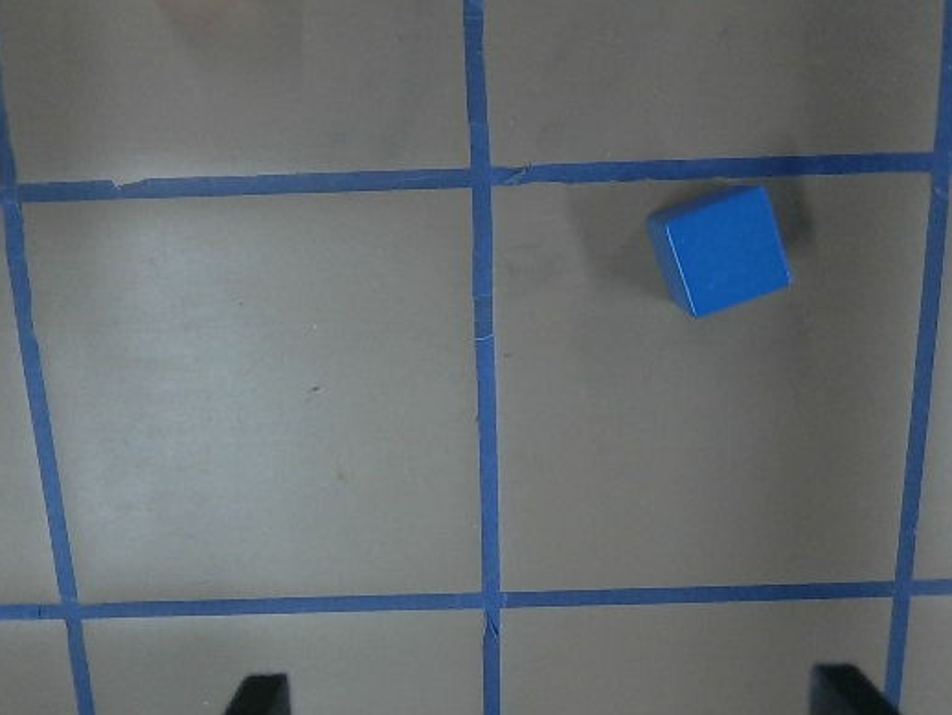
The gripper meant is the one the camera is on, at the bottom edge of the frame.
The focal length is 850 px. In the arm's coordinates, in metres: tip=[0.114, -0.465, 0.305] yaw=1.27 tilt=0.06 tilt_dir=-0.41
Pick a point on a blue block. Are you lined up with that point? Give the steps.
Blue block: pixel (717, 243)
Spot straight below the gripper: (507, 391)
Gap right in the picture ≈ 0.098 m
Gap up in the picture ≈ 0.079 m
Picture right, in the arm's axes = (cos(yaw), sin(yaw)) = (cos(1.27), sin(1.27)) = (0.296, 0.955)
Picture up, in the arm's axes = (-sin(yaw), cos(yaw)) = (-0.955, 0.296)
Move = gap right × picture right + gap up × picture up = 0.098 × (0.296, 0.955) + 0.079 × (-0.955, 0.296) = (-0.046, 0.117) m
Goal = tip + move = (0.114, -0.465) + (-0.046, 0.117) = (0.068, -0.348) m
Length of the move = √((-0.046)² + 0.117²) = 0.126 m
Lined up (within 0.02 m)? 0.126 ≥ 0.02, so no
